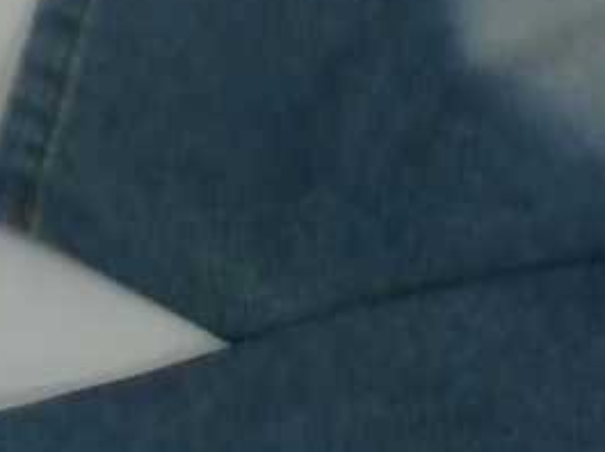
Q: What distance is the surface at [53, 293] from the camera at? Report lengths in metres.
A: approx. 0.368 m
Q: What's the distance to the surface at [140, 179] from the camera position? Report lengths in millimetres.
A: approx. 381 mm
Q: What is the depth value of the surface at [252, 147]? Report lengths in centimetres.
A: approx. 39.2 cm
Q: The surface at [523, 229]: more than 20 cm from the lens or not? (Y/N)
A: Y
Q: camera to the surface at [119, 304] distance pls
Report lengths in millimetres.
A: approx. 370 mm
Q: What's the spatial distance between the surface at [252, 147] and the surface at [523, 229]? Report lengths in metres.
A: approx. 0.079 m
